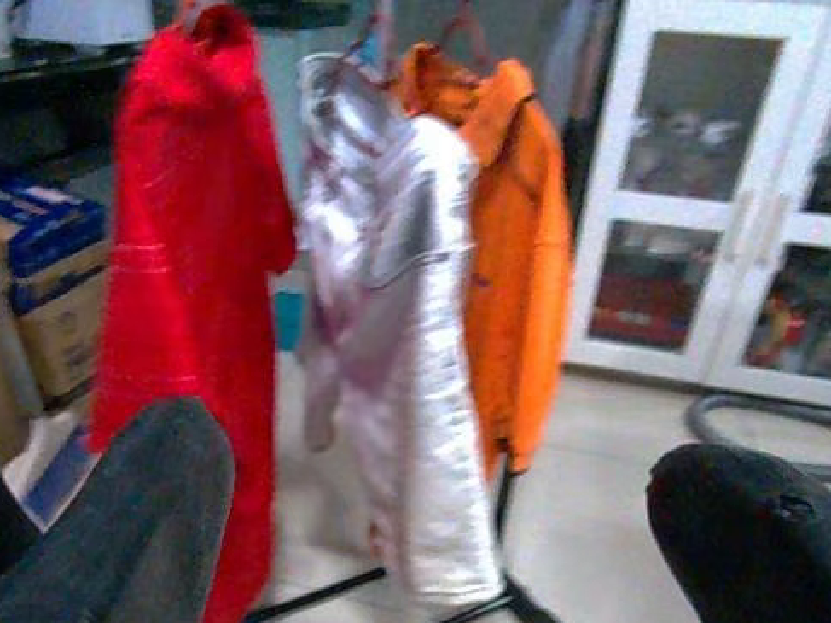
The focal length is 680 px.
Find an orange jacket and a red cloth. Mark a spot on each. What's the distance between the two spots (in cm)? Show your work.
Orange jacket: at (521, 282), depth ≈ 59.9 cm
Red cloth: at (183, 197), depth ≈ 50.8 cm
Offset across the image ≈ 27.2 cm
Depth offset = 59.9 − 50.8 = 9.1 cm
Straight-line distance = √(offset across the image² + depth offset²) = √(27.2² + 9.1²) = 28.7 cm
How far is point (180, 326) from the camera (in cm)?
50.0
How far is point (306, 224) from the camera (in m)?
0.697
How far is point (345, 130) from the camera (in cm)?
68.2
